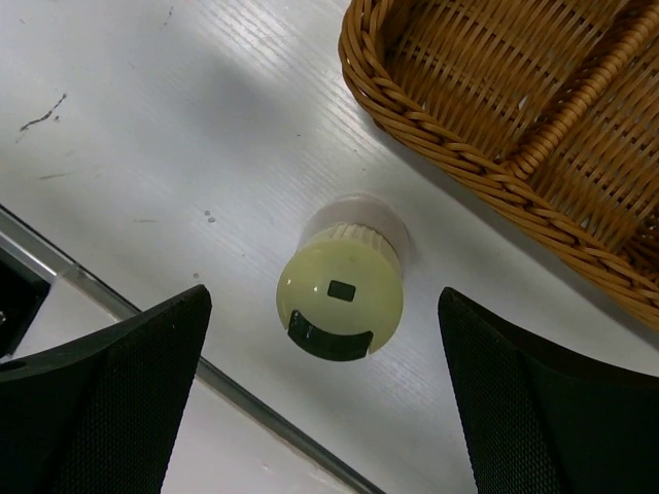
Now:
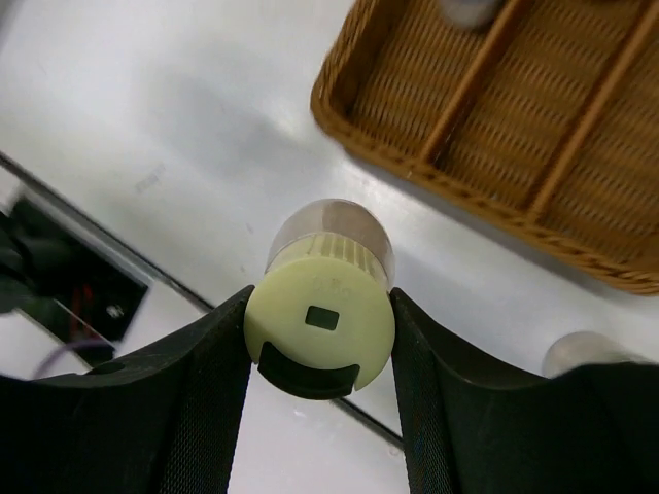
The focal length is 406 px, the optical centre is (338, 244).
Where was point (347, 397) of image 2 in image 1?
[331, 455]
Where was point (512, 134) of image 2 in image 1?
[631, 136]
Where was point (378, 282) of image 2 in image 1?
moved
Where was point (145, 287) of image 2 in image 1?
[44, 285]
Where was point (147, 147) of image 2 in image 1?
[36, 56]
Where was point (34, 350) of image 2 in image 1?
out of view
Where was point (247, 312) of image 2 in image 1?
on the gripper
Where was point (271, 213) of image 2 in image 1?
[243, 198]
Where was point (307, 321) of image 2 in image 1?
moved
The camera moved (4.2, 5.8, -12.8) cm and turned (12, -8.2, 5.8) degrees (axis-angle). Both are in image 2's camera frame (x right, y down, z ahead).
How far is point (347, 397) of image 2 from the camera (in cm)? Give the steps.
Match in image 1: (331, 455)
Lens distortion: small
Without the rotation = (331, 455) rotated by (-12, 8.2, -5.8) degrees = (423, 578)
Shift in y = 578 - 397 = 181 px
Pixels from centre = 578 - 244 = 334 px
Depth = (focal length · move down - pixels from centre · move ahead) / shift = (406 · 5.8 - 334 · (-12.8)) / 181 = (2354.8 - (-4275.2)) / 181 = 6630 / 181 = 36.6 cm
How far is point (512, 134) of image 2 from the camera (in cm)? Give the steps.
Match in image 1: (631, 136)
Lens distortion: small
Without the rotation = (631, 136) rotated by (-12, 8.2, -5.8) degrees = (704, 182)
Shift in x = 704 - 512 = 192 px
Pixels from centre = 704 - 338 = 366 px
Depth = (focal length · move right - pixels from centre · move ahead) / shift = (406 · 4.2 - 366 · (-12.8)) / 192 = (1705.2 - (-4684.8)) / 192 = 6390 / 192 = 33.3 cm
